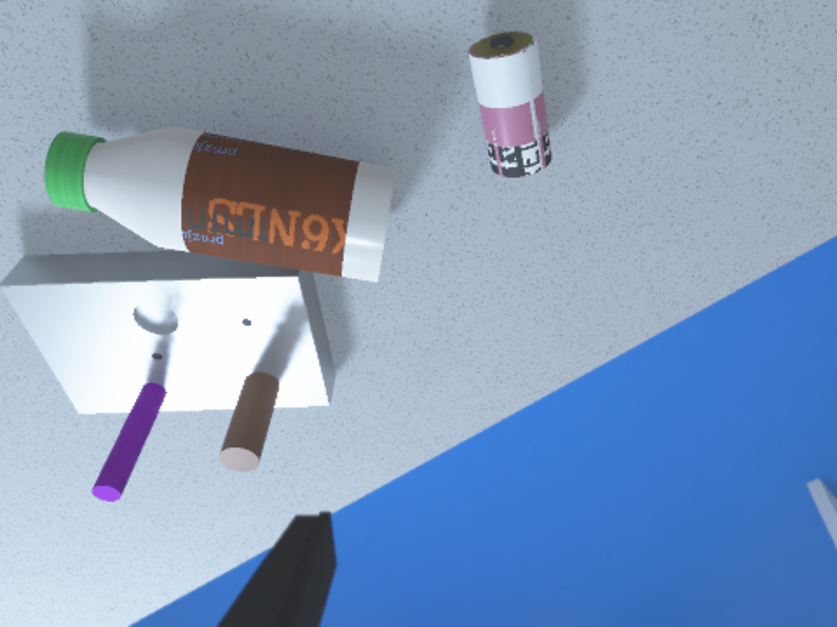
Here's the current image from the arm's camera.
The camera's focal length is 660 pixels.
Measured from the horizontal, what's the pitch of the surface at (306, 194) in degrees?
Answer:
About 49°.
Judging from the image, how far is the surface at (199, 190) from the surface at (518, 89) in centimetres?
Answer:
About 12.6 cm.
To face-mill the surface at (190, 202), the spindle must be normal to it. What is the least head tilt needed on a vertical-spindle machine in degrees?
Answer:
About 24°.
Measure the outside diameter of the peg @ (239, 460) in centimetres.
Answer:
About 1.8 cm.
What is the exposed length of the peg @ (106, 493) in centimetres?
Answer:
About 6.3 cm.
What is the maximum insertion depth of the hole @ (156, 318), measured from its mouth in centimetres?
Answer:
About 0.4 cm.
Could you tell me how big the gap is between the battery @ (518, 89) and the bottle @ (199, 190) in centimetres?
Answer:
About 3.9 cm.
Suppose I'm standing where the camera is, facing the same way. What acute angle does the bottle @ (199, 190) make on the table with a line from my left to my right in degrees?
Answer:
About 10°.
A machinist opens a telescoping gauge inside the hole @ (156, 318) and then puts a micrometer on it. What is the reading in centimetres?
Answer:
About 2.1 cm.
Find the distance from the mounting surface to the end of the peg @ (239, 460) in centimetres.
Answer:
About 4.9 cm.
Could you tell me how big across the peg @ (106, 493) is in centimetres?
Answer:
About 1.3 cm.
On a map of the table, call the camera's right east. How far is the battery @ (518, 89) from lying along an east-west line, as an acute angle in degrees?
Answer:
About 76°.
